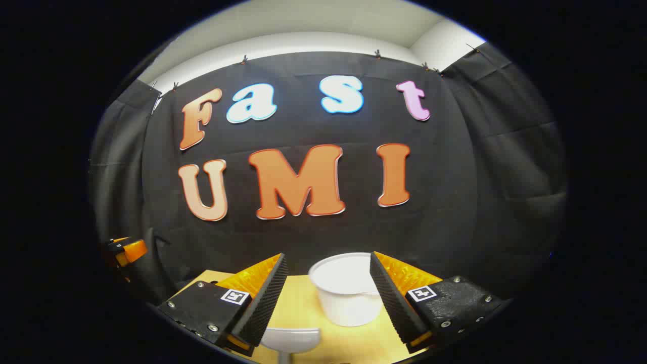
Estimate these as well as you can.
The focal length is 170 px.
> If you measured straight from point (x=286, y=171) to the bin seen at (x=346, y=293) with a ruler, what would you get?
44.2 cm
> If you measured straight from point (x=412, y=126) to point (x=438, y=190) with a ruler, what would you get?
34.7 cm
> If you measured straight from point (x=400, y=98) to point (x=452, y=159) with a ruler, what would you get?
40.6 cm
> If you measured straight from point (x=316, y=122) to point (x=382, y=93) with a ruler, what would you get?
31.6 cm
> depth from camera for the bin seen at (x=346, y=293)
23.8 cm
